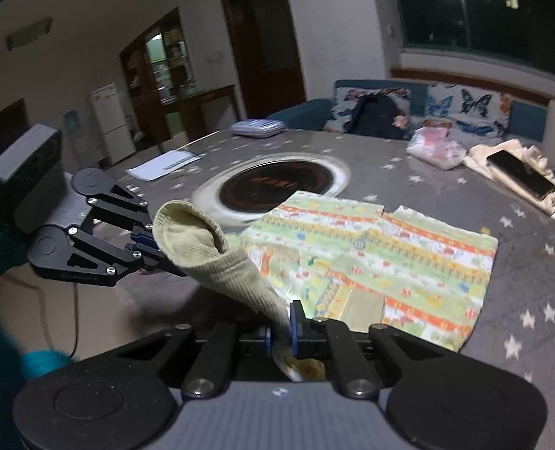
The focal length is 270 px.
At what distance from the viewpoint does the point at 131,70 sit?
12.413 feet

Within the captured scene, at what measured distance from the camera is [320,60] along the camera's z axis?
2.033 m

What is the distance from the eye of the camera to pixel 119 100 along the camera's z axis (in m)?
3.735

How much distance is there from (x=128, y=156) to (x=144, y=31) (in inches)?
86.04

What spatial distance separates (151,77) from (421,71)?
385.9 centimetres

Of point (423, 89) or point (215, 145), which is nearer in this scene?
point (215, 145)

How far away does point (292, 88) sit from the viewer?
8.179ft

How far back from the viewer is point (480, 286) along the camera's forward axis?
0.229 m

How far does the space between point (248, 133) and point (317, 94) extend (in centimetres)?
168.9

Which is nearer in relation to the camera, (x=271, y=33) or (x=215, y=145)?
(x=215, y=145)

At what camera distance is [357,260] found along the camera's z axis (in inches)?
11.85

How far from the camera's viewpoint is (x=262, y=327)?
0.099 m

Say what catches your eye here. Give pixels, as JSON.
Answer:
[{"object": "grey star-print table", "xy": [530, 280]}]

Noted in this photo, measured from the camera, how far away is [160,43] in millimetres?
3216

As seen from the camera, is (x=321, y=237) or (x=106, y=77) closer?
(x=321, y=237)

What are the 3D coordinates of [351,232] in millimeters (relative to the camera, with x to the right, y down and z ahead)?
(96, 9, 347)

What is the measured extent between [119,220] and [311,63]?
7.849ft

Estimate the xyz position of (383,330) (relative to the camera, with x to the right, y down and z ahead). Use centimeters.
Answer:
(3.7, 3.6, 8.5)
